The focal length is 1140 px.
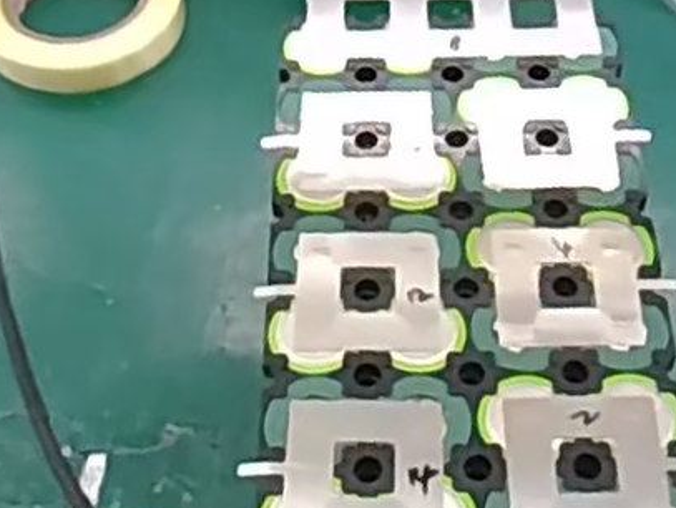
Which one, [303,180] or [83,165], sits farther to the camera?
[83,165]

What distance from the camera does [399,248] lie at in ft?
1.326

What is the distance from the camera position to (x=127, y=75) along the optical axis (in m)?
0.666

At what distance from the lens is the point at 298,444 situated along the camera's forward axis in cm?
36.0

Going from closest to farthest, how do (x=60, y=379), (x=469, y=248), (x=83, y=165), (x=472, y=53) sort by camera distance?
1. (x=469, y=248)
2. (x=472, y=53)
3. (x=60, y=379)
4. (x=83, y=165)

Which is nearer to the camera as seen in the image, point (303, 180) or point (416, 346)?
point (416, 346)

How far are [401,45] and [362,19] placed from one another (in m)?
0.022

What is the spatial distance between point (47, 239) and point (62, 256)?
0.047ft

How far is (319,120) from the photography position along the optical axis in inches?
17.39

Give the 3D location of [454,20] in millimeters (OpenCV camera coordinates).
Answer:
(48, -96, 471)

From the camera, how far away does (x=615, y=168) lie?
421mm

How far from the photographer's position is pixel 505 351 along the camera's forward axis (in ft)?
1.240

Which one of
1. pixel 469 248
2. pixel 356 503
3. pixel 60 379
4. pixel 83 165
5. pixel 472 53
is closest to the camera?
pixel 356 503

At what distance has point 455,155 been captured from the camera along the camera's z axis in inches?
16.83

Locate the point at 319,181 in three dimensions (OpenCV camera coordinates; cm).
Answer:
(-0.6, -2.6, 42.3)

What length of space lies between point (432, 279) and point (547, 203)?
0.054 m

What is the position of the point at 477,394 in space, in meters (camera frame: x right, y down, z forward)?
(0.046, 0.046, 0.369)

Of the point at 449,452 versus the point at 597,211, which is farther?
the point at 597,211

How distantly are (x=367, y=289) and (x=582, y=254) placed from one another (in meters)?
0.077

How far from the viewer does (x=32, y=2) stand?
678 mm

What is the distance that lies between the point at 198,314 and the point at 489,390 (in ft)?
0.739

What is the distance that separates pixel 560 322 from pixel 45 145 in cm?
35.8

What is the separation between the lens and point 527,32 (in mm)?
465
